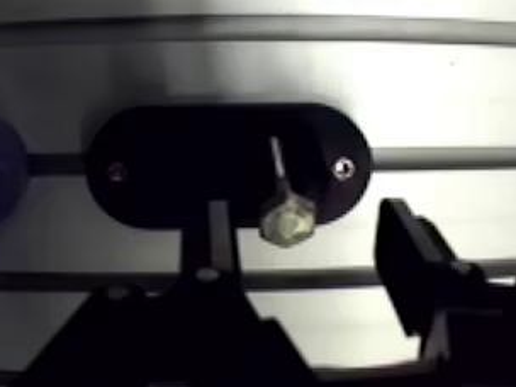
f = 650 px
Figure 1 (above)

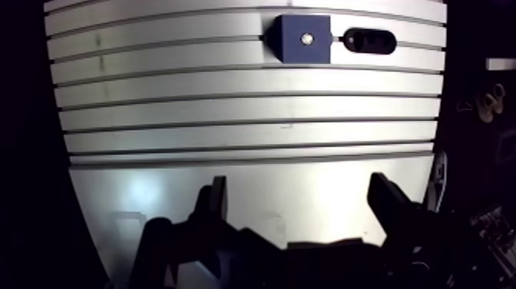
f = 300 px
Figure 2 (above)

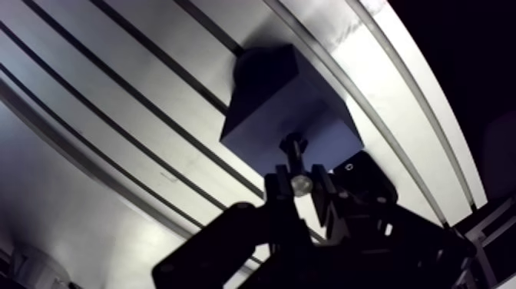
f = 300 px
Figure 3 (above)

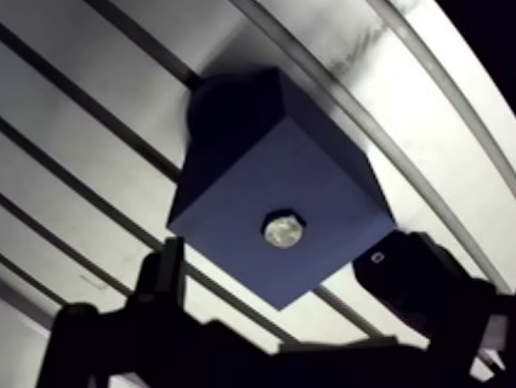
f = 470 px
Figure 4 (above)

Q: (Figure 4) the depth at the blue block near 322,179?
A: 192 mm
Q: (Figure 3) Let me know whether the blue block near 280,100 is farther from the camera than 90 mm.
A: Yes
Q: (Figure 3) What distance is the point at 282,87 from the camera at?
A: 181 mm
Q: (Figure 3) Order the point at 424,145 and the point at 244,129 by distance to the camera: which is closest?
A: The point at 244,129
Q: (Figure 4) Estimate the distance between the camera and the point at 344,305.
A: 335 mm
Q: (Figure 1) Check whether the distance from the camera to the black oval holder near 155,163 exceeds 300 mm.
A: No
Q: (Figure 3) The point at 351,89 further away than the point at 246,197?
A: No
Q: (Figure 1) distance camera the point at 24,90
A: 226 mm
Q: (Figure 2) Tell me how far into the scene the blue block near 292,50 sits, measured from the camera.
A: 416 mm
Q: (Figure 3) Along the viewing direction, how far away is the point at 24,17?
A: 221 mm
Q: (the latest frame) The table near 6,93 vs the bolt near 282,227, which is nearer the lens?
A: The bolt
